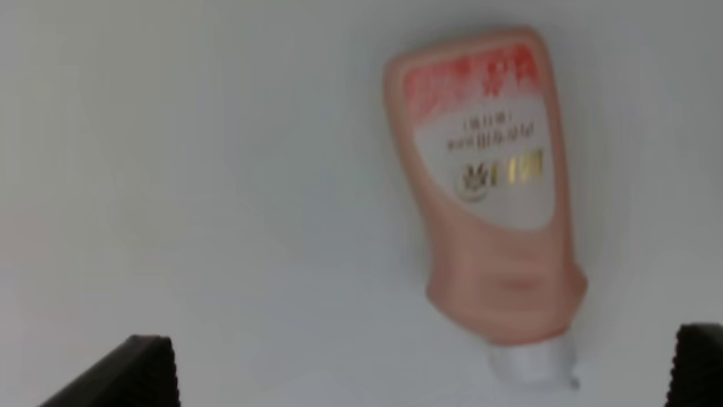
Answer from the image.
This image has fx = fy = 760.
1. Compared to 7.8 centimeters, is the bottle wider? Yes or no?
No
2. What's the end-to-end length of the bottle in centimetres? Round it.
Around 11 centimeters
3. Estimate depth: the bottle. Use centimetres. Round it.
Around 23 centimeters
